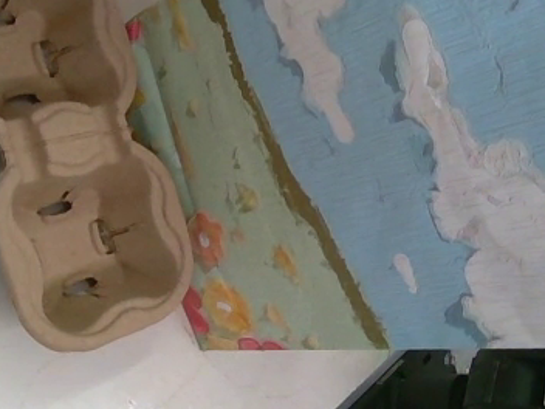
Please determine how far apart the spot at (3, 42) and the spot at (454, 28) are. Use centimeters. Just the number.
24.4
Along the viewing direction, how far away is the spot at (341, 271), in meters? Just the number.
0.292
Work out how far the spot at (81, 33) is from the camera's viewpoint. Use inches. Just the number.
13.3
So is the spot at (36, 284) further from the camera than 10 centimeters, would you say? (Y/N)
Y
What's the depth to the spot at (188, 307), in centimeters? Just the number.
39.5
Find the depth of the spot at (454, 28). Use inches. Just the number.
8.9
